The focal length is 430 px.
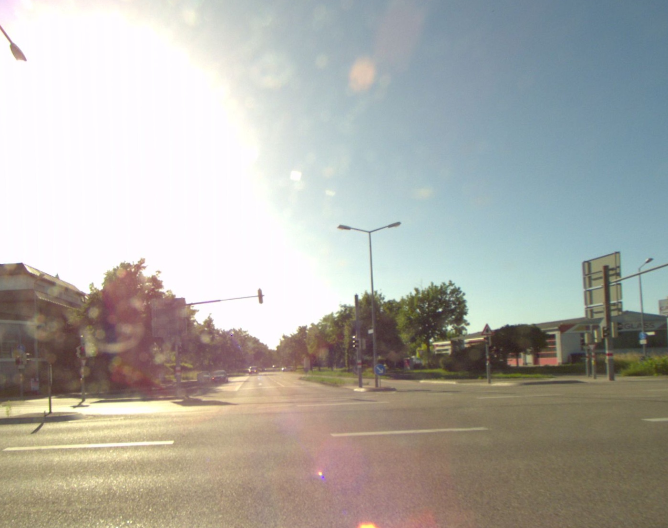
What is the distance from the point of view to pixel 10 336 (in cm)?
3155

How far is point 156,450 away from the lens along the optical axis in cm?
684

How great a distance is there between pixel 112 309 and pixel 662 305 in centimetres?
4956

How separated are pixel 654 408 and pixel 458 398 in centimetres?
602

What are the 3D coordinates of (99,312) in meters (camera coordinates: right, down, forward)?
(-23.84, 4.46, 40.59)

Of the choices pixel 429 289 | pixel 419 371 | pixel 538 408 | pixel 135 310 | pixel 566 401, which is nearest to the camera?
pixel 538 408

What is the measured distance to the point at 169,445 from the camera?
24.1 feet

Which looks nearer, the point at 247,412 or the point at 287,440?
the point at 287,440

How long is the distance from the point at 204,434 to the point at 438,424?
5.28 m

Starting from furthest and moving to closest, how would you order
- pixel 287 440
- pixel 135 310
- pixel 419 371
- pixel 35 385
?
pixel 419 371, pixel 135 310, pixel 35 385, pixel 287 440

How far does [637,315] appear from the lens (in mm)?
54024

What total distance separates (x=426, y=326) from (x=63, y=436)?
49522 mm

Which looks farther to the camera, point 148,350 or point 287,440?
point 148,350

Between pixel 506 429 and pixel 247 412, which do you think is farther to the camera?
pixel 247 412

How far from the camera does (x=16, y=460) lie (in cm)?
600

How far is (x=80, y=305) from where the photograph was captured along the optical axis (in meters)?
46.4

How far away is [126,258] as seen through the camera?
133 feet

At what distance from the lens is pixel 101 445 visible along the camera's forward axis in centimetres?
719

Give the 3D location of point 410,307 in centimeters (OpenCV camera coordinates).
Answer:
(900, 570, 5684)

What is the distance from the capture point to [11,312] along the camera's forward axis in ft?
115

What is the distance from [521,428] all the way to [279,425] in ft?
17.1

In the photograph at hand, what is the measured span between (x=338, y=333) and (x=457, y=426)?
163 feet

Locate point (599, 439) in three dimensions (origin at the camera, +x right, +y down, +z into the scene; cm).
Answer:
(479, 327, 863)
